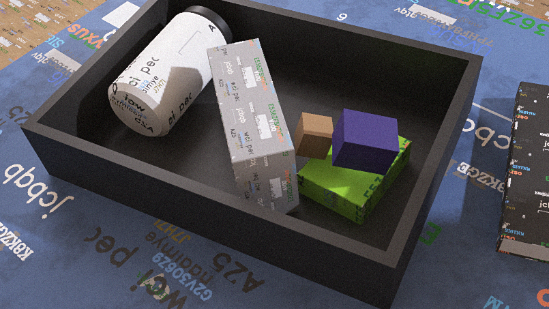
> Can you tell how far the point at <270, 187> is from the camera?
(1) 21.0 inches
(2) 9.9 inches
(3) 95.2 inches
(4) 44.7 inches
(1) 21.0 inches
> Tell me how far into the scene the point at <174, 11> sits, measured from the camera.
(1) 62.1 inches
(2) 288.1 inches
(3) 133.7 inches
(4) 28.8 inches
(4) 28.8 inches
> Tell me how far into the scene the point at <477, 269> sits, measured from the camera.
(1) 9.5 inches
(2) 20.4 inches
(2) 20.4 inches
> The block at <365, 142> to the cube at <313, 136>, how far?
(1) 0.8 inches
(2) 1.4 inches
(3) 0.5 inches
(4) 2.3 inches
(4) 2.3 inches
